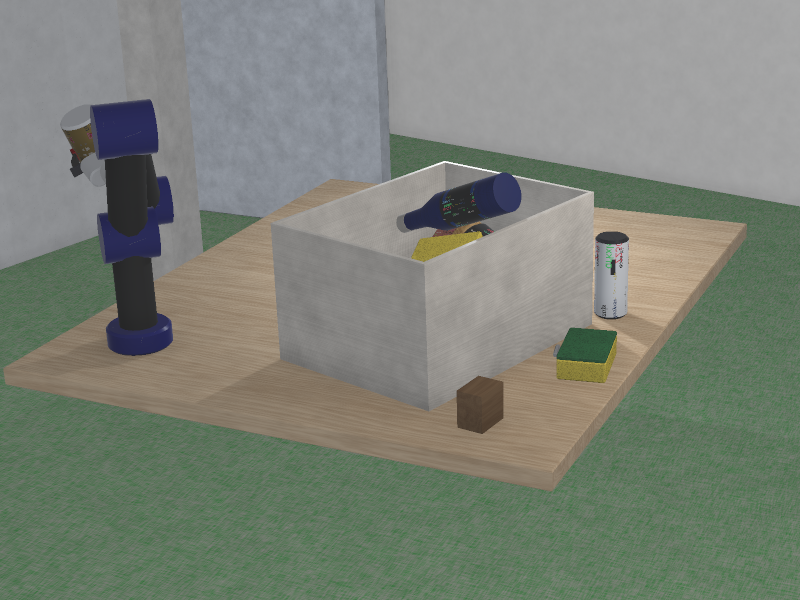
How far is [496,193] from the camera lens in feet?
6.960

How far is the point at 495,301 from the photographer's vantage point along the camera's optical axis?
2094mm

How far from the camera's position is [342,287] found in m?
2.075

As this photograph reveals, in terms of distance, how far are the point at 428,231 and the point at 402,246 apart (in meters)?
0.066

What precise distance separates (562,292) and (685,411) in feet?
5.214

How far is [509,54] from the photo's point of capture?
582.9 centimetres

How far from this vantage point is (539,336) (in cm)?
220.0

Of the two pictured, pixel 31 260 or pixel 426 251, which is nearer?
pixel 426 251

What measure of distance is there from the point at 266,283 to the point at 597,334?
2.114 ft

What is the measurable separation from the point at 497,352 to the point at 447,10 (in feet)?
13.249

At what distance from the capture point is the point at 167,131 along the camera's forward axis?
3830mm

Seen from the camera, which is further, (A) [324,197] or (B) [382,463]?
(B) [382,463]

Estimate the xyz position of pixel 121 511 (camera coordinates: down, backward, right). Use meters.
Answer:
(0.486, -3.328, -0.640)

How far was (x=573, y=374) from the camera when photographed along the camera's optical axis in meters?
2.104

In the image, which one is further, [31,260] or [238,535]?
[31,260]

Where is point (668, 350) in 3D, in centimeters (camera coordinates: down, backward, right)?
(14.2, -406.9, 75.5)

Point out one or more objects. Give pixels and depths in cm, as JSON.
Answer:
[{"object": "bottle", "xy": [465, 204], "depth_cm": 216.1}, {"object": "block", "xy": [480, 404], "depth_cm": 194.5}]

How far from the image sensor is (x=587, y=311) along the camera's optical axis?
2.287 meters
